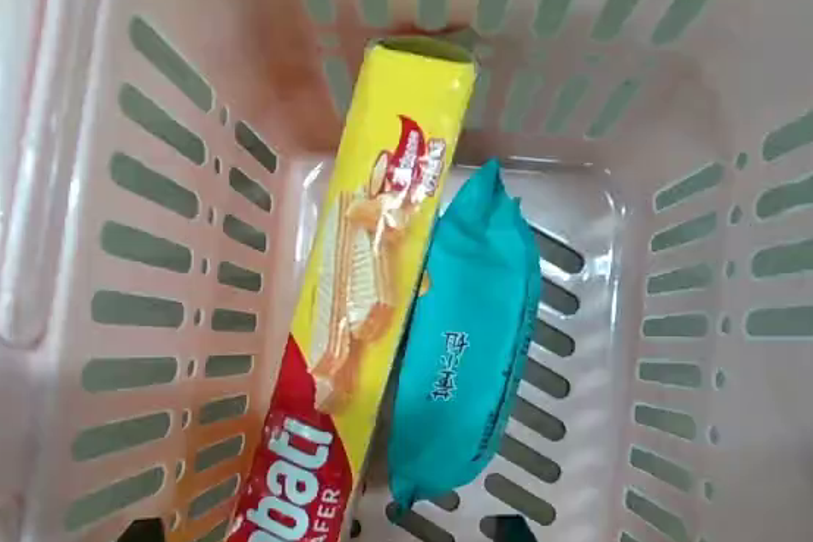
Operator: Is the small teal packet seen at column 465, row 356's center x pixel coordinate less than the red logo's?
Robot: no
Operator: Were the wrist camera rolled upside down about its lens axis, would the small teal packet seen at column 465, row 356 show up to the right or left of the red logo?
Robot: left
